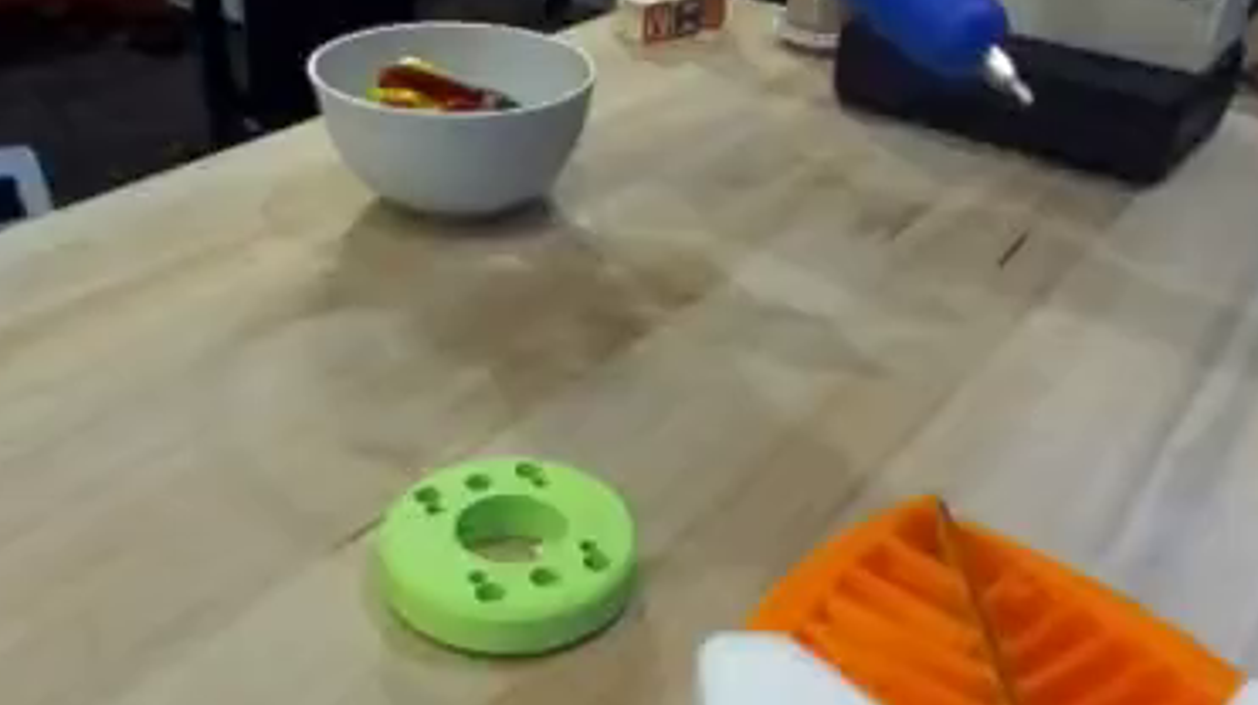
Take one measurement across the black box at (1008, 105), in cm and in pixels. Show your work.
True size ≈ 25.4 cm
Opposite edges: (834, 96), (1223, 117)
Size in the image = √((1223 - 834)² + (117 - 96)²) = 390 px
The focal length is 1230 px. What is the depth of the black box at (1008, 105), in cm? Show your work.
Depth = focal length · true size / size in the image = 1230 · 25.4 / 390 = 80.1 cm
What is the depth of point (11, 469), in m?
0.471
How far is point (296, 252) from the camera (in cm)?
62.9
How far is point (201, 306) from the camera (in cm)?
57.8
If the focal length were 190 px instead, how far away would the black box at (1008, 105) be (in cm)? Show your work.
Depth = focal length · true size / size in the image = 190 · 25.4 / 390 = 12.4 cm
